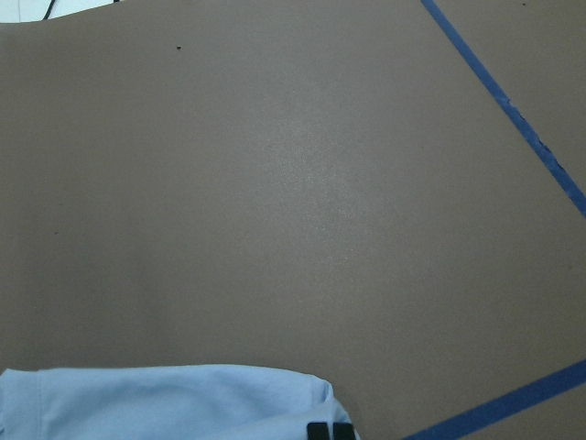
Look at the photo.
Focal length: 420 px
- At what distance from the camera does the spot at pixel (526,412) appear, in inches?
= 8.6
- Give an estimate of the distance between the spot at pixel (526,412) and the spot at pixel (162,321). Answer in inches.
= 7.9
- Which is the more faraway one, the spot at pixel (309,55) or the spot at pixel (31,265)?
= spot at pixel (309,55)
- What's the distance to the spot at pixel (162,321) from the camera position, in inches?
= 9.7
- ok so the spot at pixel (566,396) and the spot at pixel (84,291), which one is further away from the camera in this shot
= spot at pixel (84,291)
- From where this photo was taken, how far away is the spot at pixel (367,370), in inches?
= 9.0
